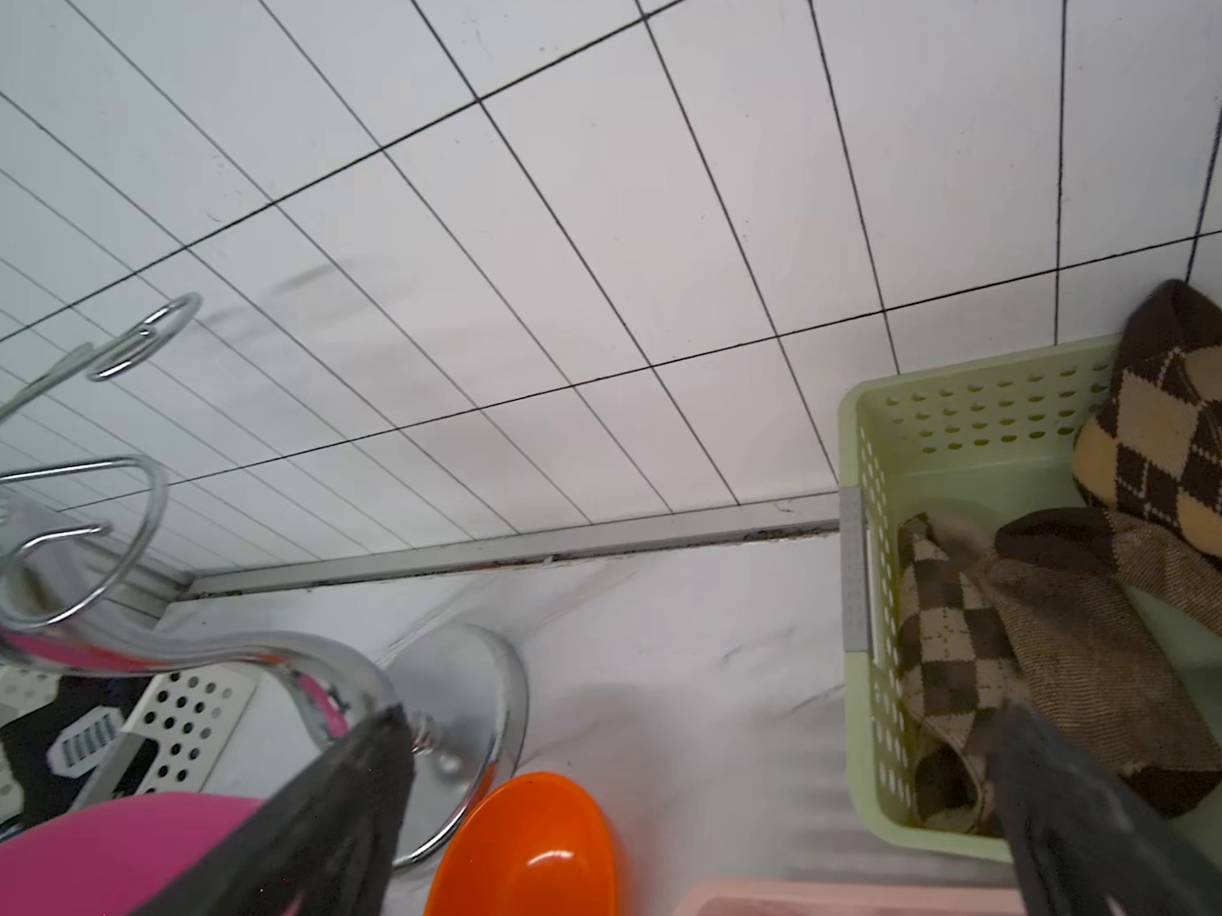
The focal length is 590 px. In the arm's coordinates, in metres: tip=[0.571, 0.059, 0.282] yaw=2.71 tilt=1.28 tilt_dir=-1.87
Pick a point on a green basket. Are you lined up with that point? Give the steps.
Green basket: at (973, 424)
Spot straight below the gripper: (889, 907)
Offset right in the image ≈ 0.090 m
Offset up in the image ≈ 0.210 m
Image right, in the arm's axes = (cos(yaw), sin(yaw)) = (cos(2.71), sin(2.71)) = (-0.908, 0.418)
Image up, in the arm's axes = (-sin(yaw), cos(yaw)) = (-0.418, -0.908)
Move = offset right × image right + offset up × image up = 0.090 × (-0.908, 0.418) + 0.210 × (-0.418, -0.908) = (-0.169, -0.153) m
Goal = tip + move = (0.571, 0.059) + (-0.169, -0.153) = (0.402, -0.094) m
Distance to move = √((-0.169)² + (-0.153)²) = 0.228 m
Lined up (within 0.02 m)? 0.228 ≥ 0.02, so no
